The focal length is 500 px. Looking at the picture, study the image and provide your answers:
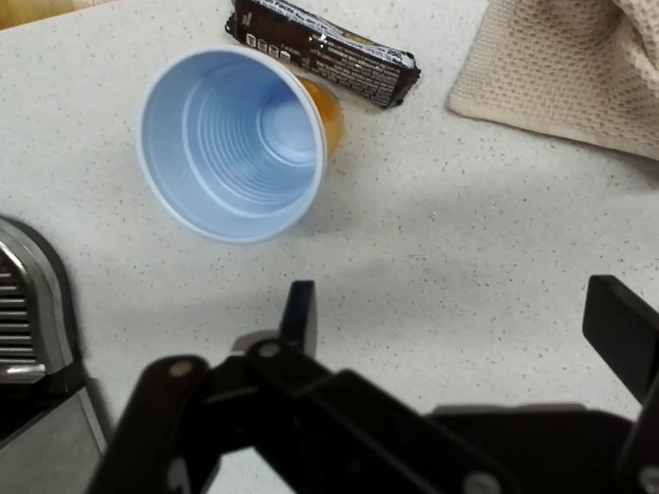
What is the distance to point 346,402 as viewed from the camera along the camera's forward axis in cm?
9.0

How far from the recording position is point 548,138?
12.46 inches

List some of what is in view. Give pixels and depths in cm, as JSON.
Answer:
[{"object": "brown wrapped bar", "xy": [325, 51], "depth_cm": 31.1}]

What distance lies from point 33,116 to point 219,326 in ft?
0.71

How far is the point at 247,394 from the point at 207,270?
30.6 centimetres

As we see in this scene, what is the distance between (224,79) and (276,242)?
0.472ft

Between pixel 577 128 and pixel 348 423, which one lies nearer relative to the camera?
pixel 348 423

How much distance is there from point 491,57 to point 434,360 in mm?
222

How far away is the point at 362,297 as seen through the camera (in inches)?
15.15

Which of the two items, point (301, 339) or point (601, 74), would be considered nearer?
point (301, 339)

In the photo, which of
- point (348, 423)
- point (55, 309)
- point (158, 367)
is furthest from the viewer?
point (55, 309)

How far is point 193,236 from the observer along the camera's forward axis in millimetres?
400

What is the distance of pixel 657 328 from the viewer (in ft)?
0.40

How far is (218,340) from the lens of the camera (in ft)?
1.40

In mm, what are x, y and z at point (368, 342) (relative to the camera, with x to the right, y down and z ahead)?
(31, 76, 396)

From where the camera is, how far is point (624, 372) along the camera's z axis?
0.438 ft

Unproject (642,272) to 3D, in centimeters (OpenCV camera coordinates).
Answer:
(21.3, 1.7, 33.2)

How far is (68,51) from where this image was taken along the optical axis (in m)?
0.37
